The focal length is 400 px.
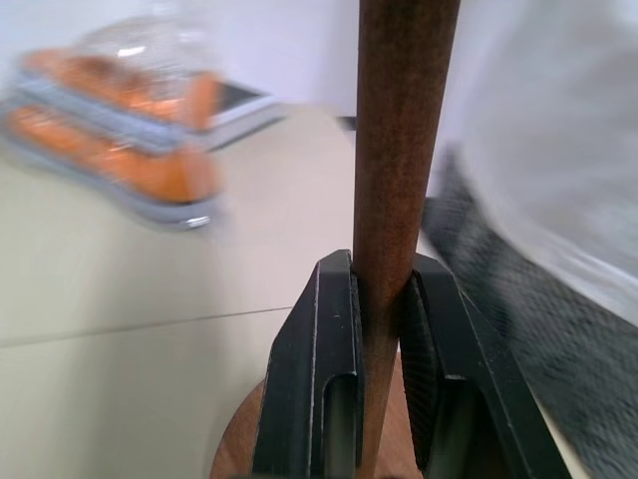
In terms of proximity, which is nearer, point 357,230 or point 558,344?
point 357,230

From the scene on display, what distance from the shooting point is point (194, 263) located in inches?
11.95

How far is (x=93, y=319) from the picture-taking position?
0.25 metres

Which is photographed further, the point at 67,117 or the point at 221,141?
the point at 221,141

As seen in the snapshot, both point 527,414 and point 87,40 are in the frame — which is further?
point 87,40

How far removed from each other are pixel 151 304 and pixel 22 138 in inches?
9.25

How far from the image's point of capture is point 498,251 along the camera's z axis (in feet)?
1.07

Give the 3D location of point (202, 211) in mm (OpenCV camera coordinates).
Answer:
(-102, -24, 357)

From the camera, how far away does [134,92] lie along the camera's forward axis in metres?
0.33

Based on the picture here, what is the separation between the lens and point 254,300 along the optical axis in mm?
276

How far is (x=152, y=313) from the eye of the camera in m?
0.26

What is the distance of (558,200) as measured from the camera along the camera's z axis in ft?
0.88

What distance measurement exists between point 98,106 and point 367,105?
1.121 ft

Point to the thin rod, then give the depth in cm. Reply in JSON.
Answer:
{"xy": [403, 119], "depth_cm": 6.1}

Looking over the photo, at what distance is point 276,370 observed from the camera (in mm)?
60

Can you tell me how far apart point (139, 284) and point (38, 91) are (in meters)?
0.22

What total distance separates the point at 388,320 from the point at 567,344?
27.3cm

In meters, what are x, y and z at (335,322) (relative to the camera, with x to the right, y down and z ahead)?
(0.003, 0.014, 0.066)
